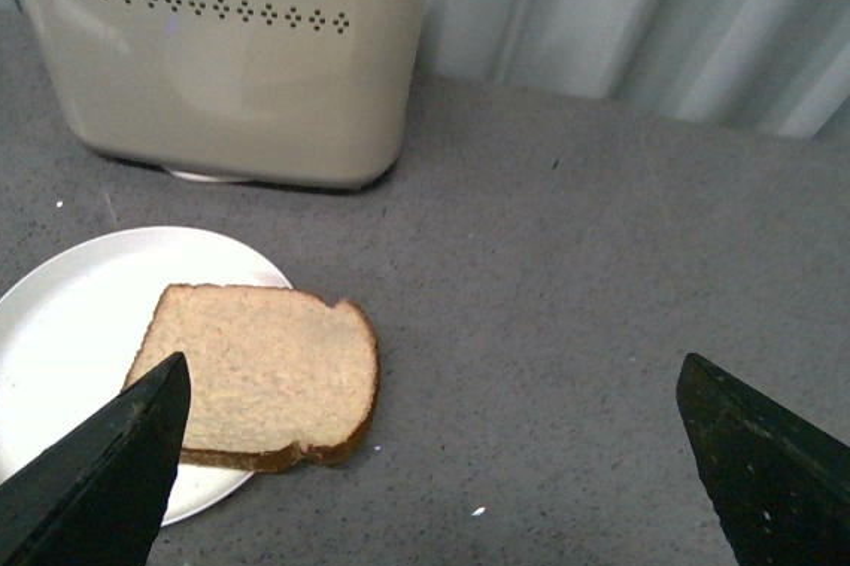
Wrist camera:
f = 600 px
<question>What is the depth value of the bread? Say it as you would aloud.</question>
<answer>thirty-two centimetres</answer>
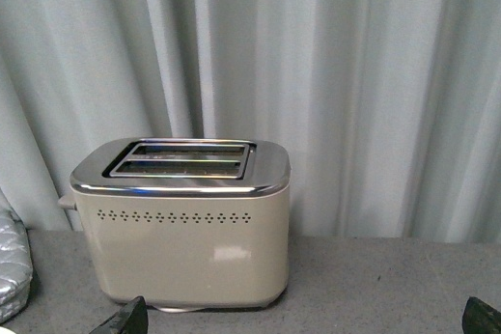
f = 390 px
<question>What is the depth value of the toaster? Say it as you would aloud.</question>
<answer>forty-two centimetres</answer>
